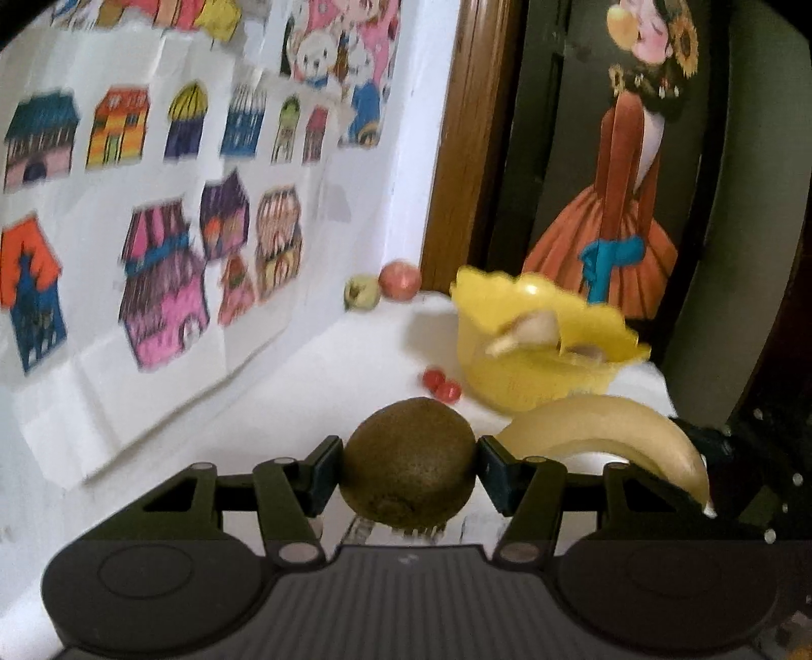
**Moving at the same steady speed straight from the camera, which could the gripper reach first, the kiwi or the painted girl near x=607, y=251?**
the kiwi

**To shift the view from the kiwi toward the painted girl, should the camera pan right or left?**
right

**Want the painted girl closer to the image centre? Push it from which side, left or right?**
right

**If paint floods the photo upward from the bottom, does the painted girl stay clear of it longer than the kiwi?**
yes

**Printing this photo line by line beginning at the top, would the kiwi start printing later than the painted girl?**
yes

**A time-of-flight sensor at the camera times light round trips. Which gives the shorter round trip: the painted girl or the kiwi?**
the kiwi

